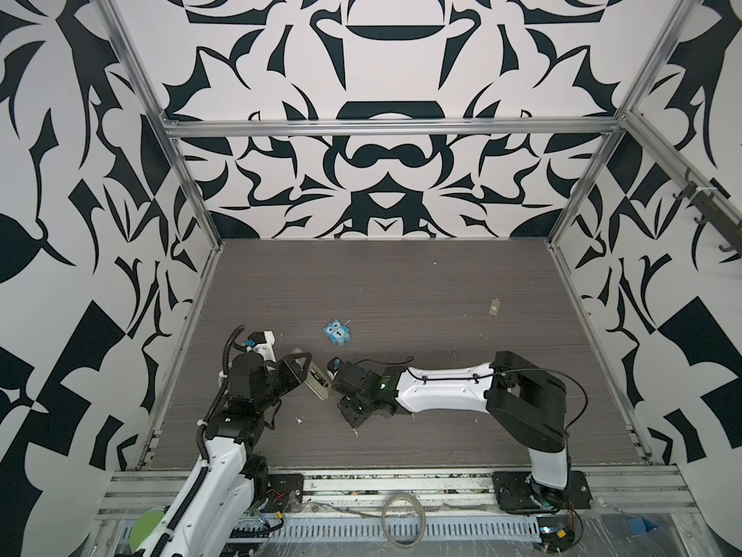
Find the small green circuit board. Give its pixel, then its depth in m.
(556, 535), 0.715 m
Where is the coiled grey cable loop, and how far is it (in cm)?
(384, 528), 72.3 cm
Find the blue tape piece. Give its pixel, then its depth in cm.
(641, 526), 68.7 cm
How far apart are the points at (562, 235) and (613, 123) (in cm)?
38.6
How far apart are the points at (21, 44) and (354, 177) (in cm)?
73.0
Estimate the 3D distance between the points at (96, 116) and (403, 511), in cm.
102.9
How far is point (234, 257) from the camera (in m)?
1.235
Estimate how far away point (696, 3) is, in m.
0.734
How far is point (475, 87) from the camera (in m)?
0.888
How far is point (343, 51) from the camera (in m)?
0.822
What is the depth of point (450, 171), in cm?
107.9
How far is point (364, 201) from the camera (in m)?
1.152
